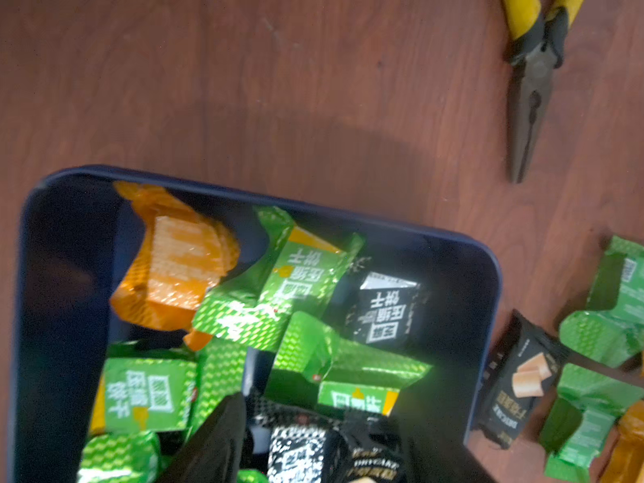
If the photo were cut vertically halfway between the black packet @ (502,416) and the orange packet @ (188,250), would the orange packet @ (188,250) be on the left or right piece? -> left
If the picture were rotated 270 degrees clockwise, would the black packet @ (502,416) appear above or below the orange packet @ (188,250)? -> above
A horizontal line sweeps up the photo from the bottom edge. Which of the black packet @ (502,416) or the orange packet @ (188,250) does it touch first? -> the black packet
